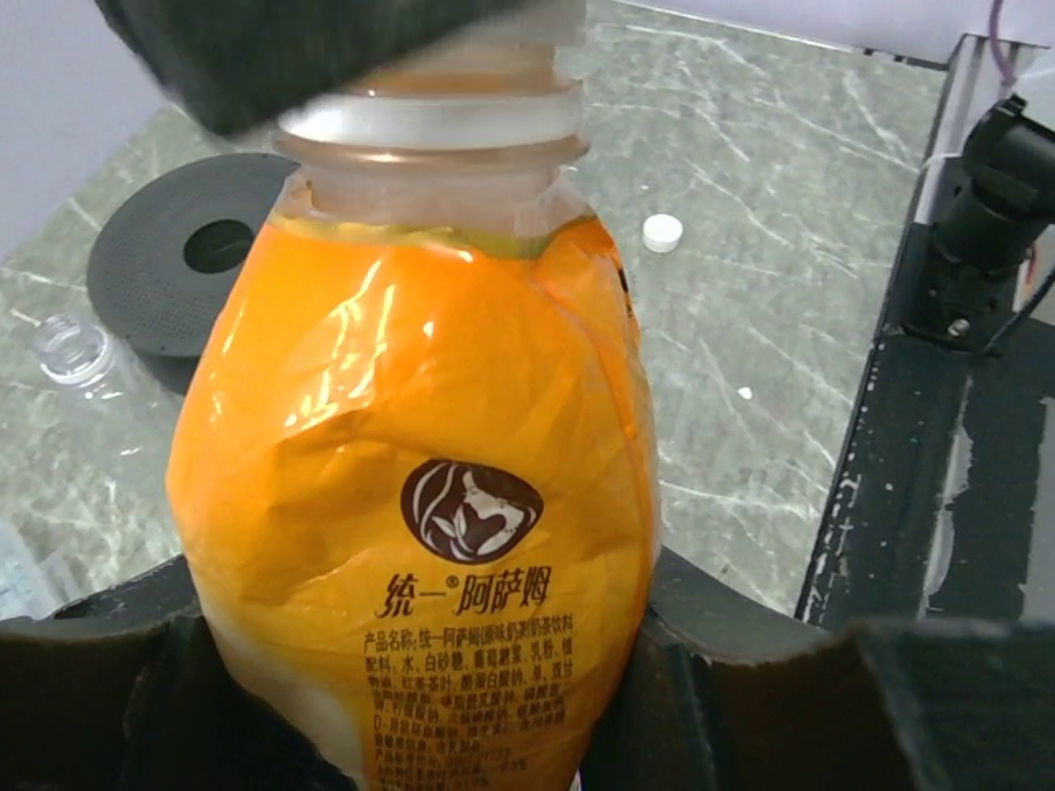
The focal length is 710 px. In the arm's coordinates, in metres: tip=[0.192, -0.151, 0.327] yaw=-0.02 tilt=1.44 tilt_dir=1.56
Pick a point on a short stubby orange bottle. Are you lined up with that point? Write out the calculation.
Short stubby orange bottle: at (411, 478)
Going straight down, the gripper lands at: (518, 709)
Offset right in the picture ~ 0.007 m (as if seen from straight overhead; perspective puts the point's pixel left of the landing spot)
Offset up in the picture ~ -0.037 m (as if seen from straight overhead; perspective puts the point's pixel above the landing spot)
Picture right, in the arm's axes = (cos(yaw), sin(yaw)) = (cos(-0.02), sin(-0.02)) = (1.000, -0.020)
Picture up, in the arm's axes = (-sin(yaw), cos(yaw)) = (0.020, 1.000)
Move = offset right * picture right + offset up * picture up = 0.007 * (1.000, -0.020) + (-0.037) * (0.020, 1.000) = (0.006, -0.037) m
Target = tip + move = (0.192, -0.151) + (0.006, -0.037) = (0.198, -0.188) m
Distance to move = sqrt(0.006**2 + (-0.037)**2) = 0.037 m
Lined up (within 0.02 m)? 0.037 >= 0.02, so no
